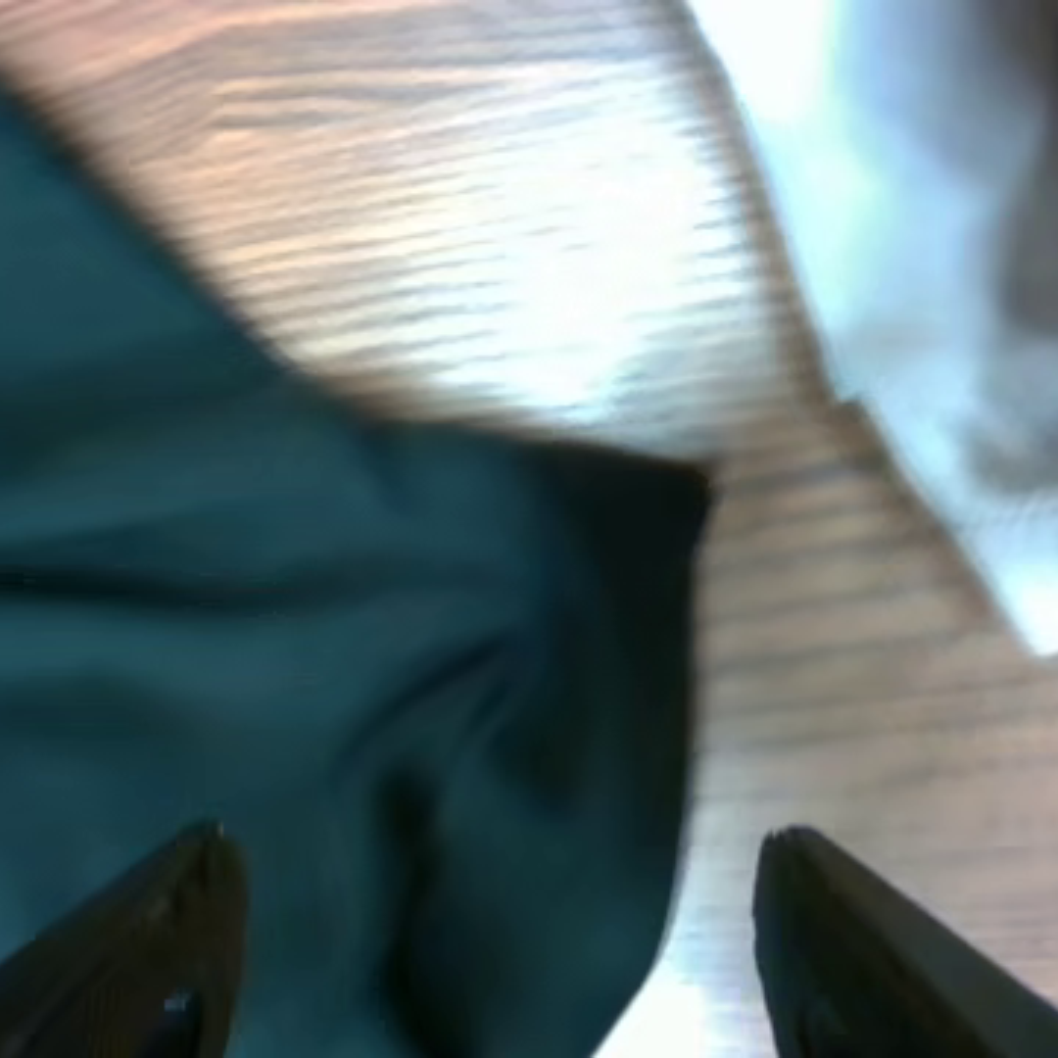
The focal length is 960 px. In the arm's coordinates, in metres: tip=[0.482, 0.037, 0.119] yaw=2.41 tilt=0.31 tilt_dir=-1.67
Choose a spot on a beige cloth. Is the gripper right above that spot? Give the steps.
Beige cloth: pixel (933, 107)
Spot straight below the gripper: (599, 599)
Error right in the picture ~ 0.048 m
Error up in the picture ~ 0.083 m
Picture right, in the arm's axes = (cos(yaw), sin(yaw)) = (cos(2.41), sin(2.41)) = (-0.744, 0.668)
Picture up, in the arm's axes = (-sin(yaw), cos(yaw)) = (-0.668, -0.744)
Move = error right * picture right + error up * picture up = 0.048 * (-0.744, 0.668) + 0.083 * (-0.668, -0.744) = (-0.091, -0.030) m
New position = tip + move = (0.482, 0.037) + (-0.091, -0.030) = (0.391, 0.007) m
Length of the move = sqrt((-0.091)**2 + (-0.030)**2) = 0.096 m
Lined up (within 0.02 m)? 0.096 >= 0.02, so no
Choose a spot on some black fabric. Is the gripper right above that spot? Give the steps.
Black fabric: pixel (30, 601)
Spot straight below the gripper: (599, 599)
Error right in the picture ~ -0.138 m
Error up in the picture ~ -0.008 m
Picture right, in the arm's axes = (cos(yaw), sin(yaw)) = (cos(2.41), sin(2.41)) = (-0.744, 0.668)
Picture up, in the arm's axes = (-sin(yaw), cos(yaw)) = (-0.668, -0.744)
Move = error right * picture right + error up * picture up = -0.138 * (-0.744, 0.668) + (-0.008) * (-0.668, -0.744) = (0.108, -0.086) m
New position = tip + move = (0.482, 0.037) + (0.108, -0.086) = (0.590, -0.049) m
Length of the move = sqrt(0.108**2 + (-0.086)**2) = 0.138 m
Lined up (within 0.02 m)? 0.138 >= 0.02, so no
